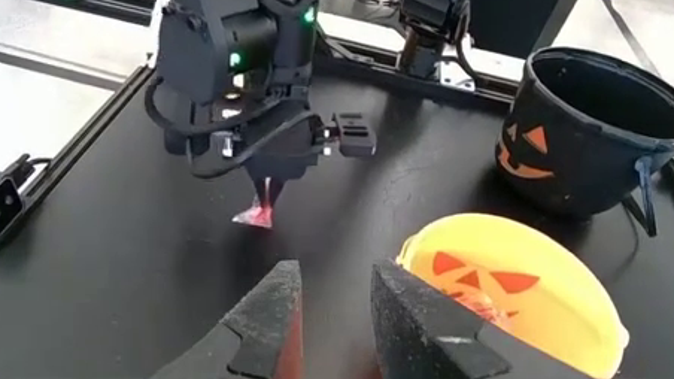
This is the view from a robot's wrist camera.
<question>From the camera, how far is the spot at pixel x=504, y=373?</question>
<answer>62mm</answer>
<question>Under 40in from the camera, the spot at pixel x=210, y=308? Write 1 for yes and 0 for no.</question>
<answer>1</answer>
